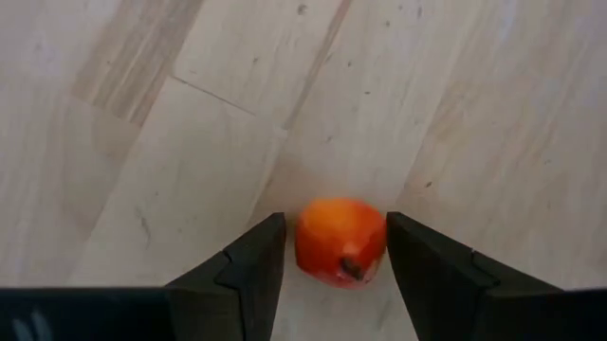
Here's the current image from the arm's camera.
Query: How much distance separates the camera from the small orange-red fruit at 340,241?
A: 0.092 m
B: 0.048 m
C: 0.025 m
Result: A
